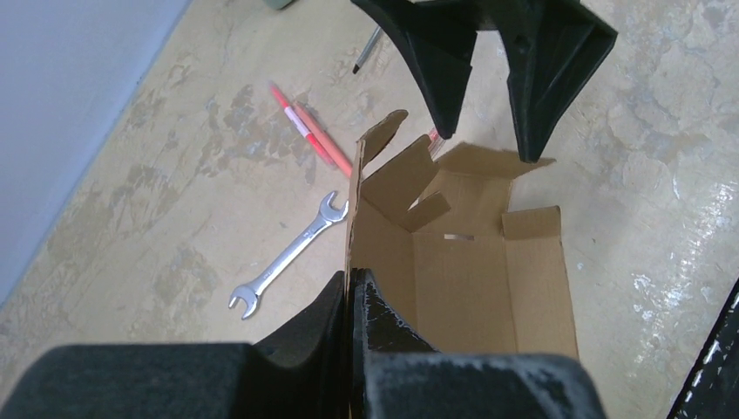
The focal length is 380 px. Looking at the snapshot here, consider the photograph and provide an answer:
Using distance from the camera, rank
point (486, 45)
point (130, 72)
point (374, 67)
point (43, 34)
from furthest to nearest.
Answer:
point (130, 72), point (43, 34), point (374, 67), point (486, 45)

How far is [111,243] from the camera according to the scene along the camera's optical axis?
0.485 meters

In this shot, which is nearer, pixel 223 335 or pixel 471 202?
pixel 471 202

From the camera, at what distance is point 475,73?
0.381 meters

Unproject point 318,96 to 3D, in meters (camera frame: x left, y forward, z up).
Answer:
(0.066, 0.435, 0.135)

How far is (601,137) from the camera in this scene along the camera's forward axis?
330 mm

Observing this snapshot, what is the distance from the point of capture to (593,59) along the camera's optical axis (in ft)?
0.671

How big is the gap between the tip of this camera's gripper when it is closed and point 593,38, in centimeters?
17.9

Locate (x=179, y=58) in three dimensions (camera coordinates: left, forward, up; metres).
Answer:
(0.277, 0.525, 0.219)

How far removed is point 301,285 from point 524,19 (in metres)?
0.309

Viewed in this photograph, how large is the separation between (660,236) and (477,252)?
14.4 centimetres

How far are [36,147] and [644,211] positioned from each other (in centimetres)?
71.6

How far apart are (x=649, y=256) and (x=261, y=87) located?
0.442m

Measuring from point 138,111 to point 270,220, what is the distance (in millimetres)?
289

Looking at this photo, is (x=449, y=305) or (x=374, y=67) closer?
(x=449, y=305)

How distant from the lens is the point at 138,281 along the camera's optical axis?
0.455 m

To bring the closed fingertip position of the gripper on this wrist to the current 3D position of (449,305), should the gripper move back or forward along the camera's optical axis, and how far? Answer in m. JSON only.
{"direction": "forward", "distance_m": 0.173}

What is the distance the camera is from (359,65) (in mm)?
423

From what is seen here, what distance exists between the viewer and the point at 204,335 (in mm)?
409

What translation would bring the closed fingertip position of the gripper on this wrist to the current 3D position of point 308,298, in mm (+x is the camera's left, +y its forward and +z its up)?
(60, 233, -63)

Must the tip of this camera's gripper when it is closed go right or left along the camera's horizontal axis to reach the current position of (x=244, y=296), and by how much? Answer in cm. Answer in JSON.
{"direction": "left", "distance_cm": 13.2}

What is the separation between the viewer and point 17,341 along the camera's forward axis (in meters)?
0.498

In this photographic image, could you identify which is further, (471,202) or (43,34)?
(43,34)

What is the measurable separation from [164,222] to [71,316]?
6.98 inches

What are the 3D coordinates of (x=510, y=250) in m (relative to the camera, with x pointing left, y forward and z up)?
(-0.121, 0.336, -0.034)

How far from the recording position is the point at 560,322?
308mm

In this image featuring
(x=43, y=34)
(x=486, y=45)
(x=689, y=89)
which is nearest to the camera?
(x=689, y=89)
